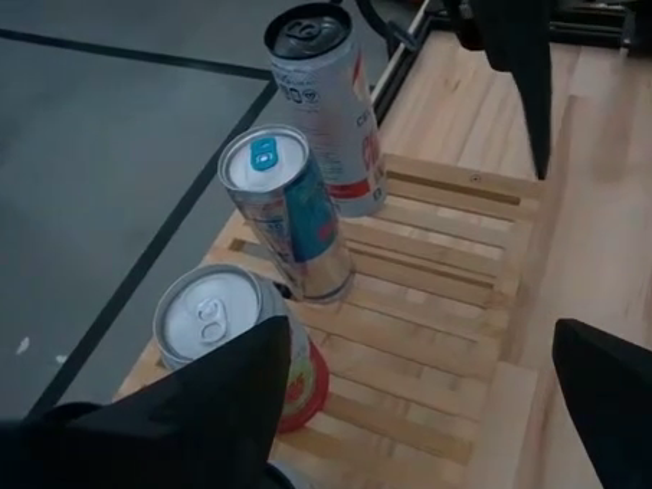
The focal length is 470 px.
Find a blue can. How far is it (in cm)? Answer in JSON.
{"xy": [268, 166], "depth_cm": 24.8}
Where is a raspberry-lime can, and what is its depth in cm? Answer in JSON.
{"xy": [220, 299], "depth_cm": 22.3}
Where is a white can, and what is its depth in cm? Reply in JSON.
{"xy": [317, 55], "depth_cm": 26.0}
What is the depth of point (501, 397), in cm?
46.0
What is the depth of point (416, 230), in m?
0.371
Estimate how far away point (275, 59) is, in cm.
26.5
